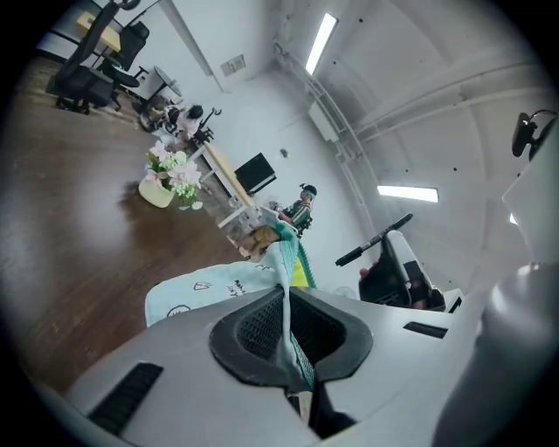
Need the farther of the spot at <380, 226> and the spot at <358, 125> from the camera. Answer in a sentence.
Answer: I'd go with the spot at <380, 226>.
How far off is the spot at <369, 177> from whoever took this picture? Answer in a sentence.
Answer: The camera is 3.01 metres from the spot at <369, 177>.
How far from the camera would you say the spot at <376, 155> is? Tell me briefly.
Answer: About 2.62 metres from the camera.
Can you estimate how far the spot at <216, 178> is from the spot at <369, 177>? Tell me briefly.
Answer: Approximately 3.96 metres.
Camera-to-spot at <216, 178> range? Tell me briefly.
Answer: Roughly 3.04 metres.
